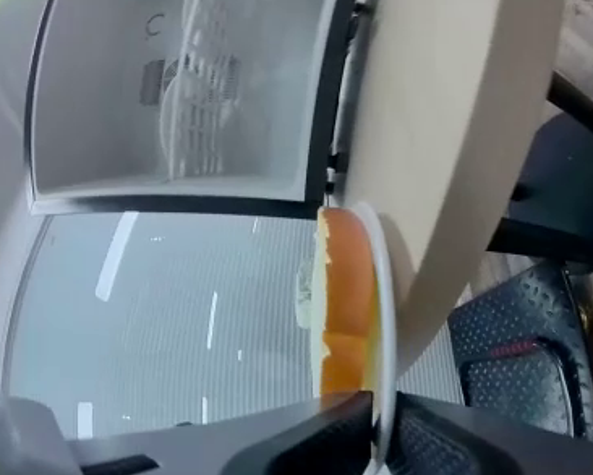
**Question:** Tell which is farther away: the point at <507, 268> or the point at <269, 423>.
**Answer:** the point at <507, 268>

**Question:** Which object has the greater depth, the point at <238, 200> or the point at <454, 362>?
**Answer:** the point at <454, 362>

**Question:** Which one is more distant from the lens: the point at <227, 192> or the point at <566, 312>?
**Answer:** the point at <566, 312>

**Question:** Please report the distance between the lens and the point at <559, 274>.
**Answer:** around 15.6 inches

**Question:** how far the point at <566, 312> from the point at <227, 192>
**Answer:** around 30.9 inches

